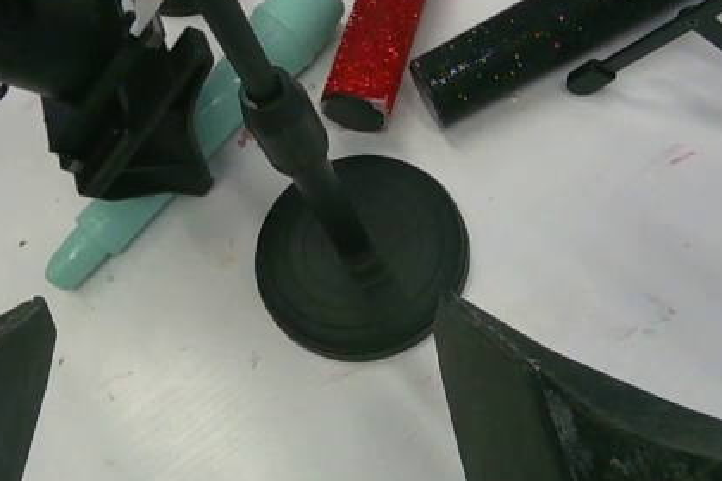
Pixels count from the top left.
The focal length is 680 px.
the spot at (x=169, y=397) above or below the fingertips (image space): below
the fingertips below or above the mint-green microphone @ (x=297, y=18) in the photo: below
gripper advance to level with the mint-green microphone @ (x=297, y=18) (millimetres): 257
